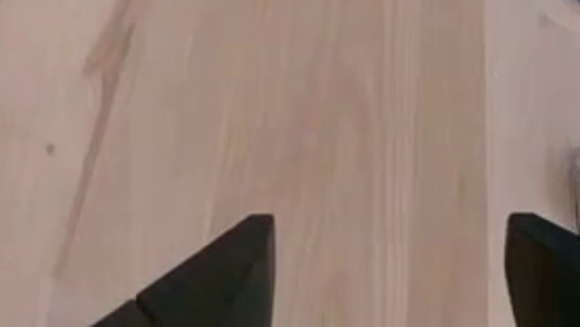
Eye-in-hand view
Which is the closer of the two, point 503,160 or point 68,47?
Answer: point 68,47
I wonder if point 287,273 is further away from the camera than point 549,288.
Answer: yep
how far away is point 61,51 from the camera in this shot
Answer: approx. 24 cm
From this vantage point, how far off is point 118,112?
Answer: approx. 25 cm
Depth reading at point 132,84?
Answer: approx. 25 cm
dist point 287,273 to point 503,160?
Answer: approx. 15 cm
